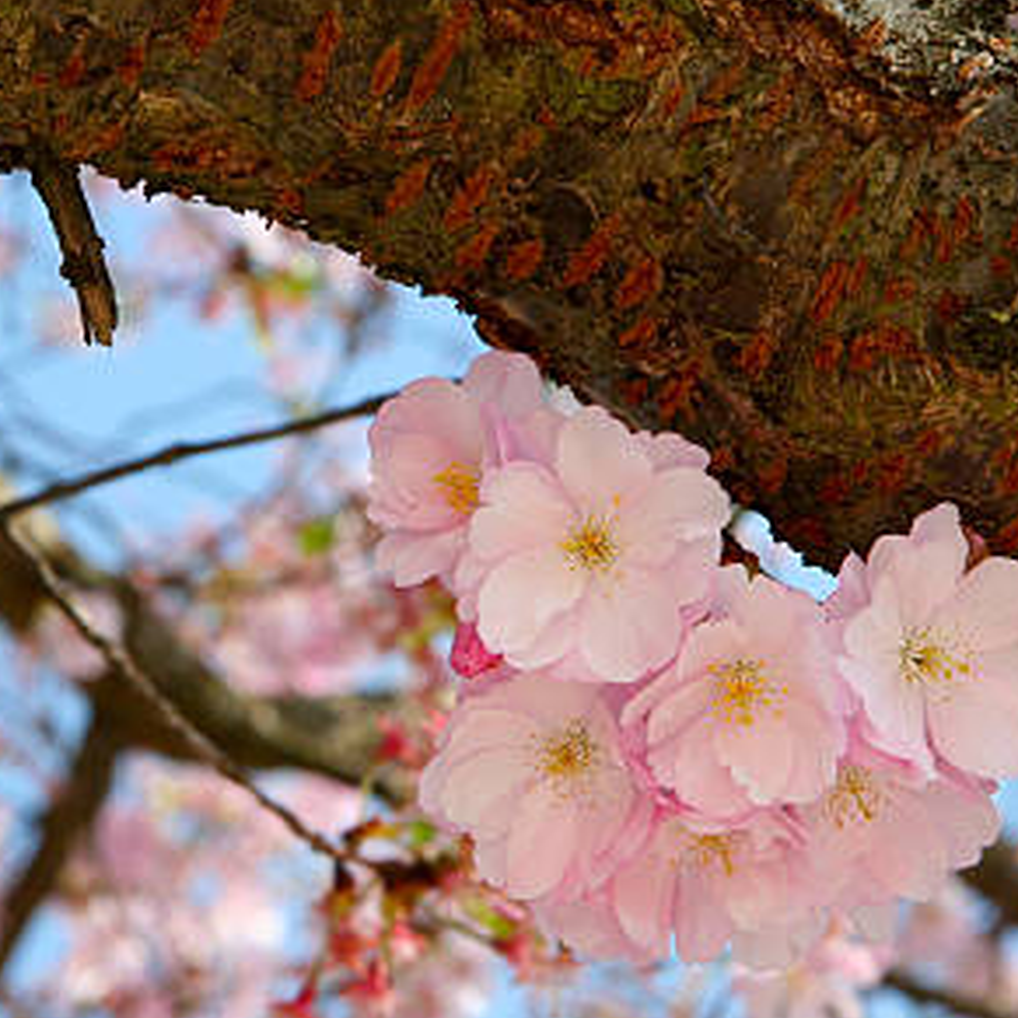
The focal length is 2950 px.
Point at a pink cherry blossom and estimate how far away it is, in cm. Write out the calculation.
Location: (953, 652)
Endpoints: (904, 540), (1005, 774)
Span in the image = sqrt((1005 - 904)**2 + (774 - 540)**2) = 255 px
True span ~ 3.5 cm
Distance = focal length * true span / span in the image = 2950 * 3.5 / 255 = 40.5 cm
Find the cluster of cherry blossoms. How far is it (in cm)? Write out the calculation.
Location: (697, 683)
Endpoints: (369, 509), (991, 837)
Span in the image = sqrt((991 - 369)**2 + (837 - 509)**2) = 703 px
True span ~ 9.7 cm
Distance = focal length * true span / span in the image = 2950 * 9.7 / 703 = 40.7 cm
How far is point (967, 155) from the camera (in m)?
0.419
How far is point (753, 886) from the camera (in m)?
0.420
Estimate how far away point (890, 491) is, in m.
0.426
